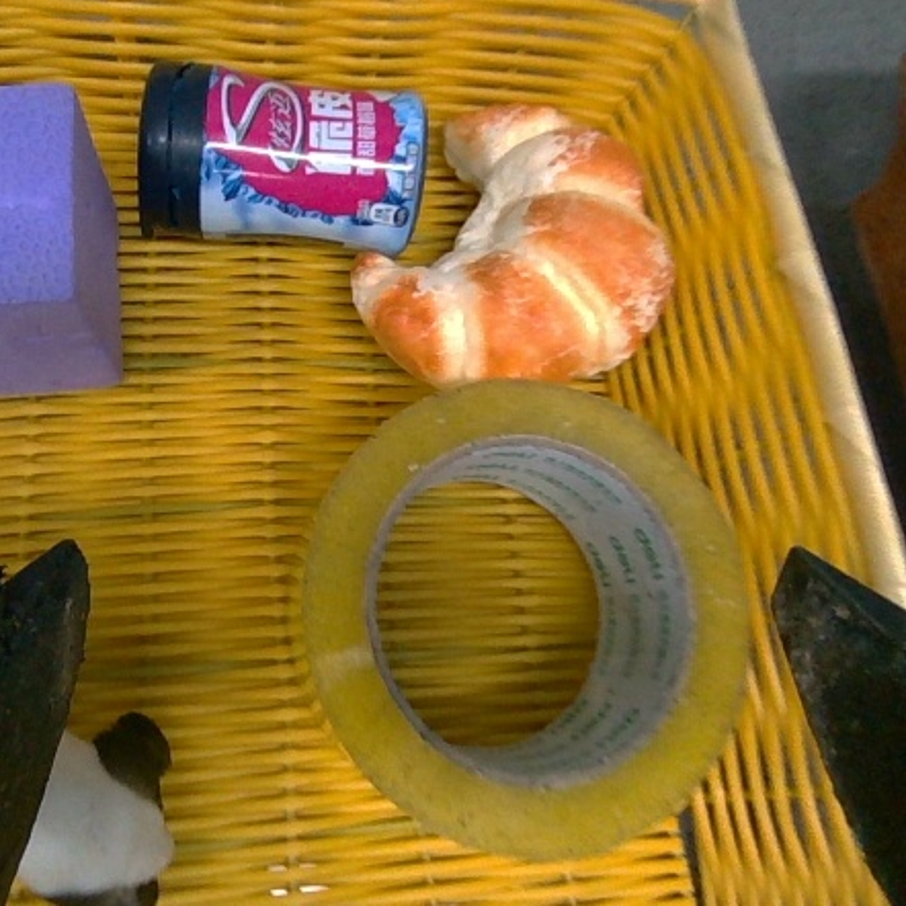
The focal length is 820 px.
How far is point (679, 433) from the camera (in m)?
0.246
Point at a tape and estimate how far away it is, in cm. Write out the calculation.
Position in the image: (624, 757)
Edge pixels: (525, 382), (525, 857)
Apparent size = 857 - 382 = 475 px
Actual size ≈ 10.9 cm
Distance from the camera = focal length · actual size / apparent size = 820 · 10.9 / 475 = 18.8 cm
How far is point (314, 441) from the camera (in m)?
0.246
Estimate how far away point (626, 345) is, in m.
0.230
